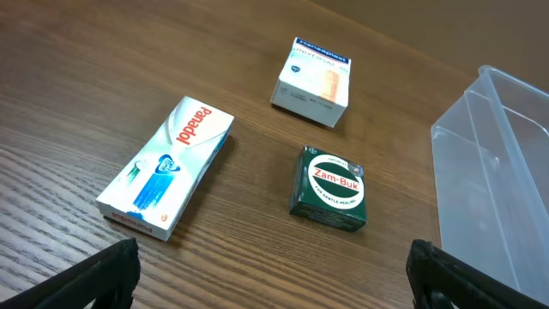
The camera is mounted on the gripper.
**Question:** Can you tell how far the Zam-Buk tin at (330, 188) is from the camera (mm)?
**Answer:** Somewhere near 238 mm.

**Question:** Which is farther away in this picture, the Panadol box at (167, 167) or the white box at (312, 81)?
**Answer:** The farther one is the white box.

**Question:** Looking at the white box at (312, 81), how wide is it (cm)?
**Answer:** Close to 7.8 cm.

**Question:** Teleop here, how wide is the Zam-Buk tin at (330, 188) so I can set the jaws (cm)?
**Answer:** About 6.3 cm, judging by the image.

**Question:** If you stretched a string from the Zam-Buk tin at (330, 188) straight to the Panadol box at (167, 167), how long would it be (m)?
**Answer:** About 0.132 m.

